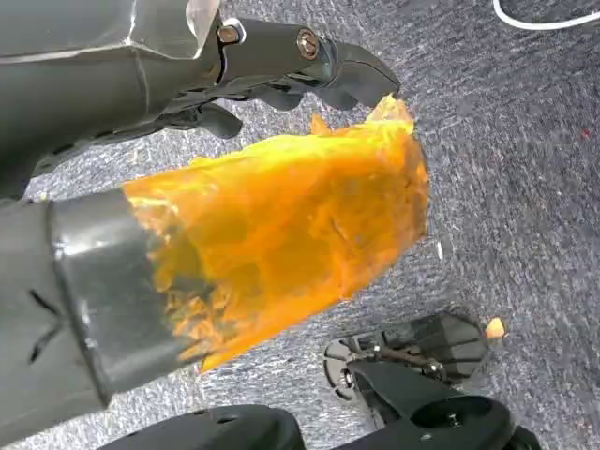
Of the spot at (566,161) and the spot at (137,162), nearest the camera position is the spot at (566,161).
The nearer to the camera, of the spot at (123,167) and the spot at (546,189), is the spot at (546,189).
In this image, the depth of the spot at (487,148) is roughly 21.6 inches.
The spot at (526,285) sits 20.7 inches from the camera.
The picture puts the spot at (464,325) at a depth of 21.4 inches.
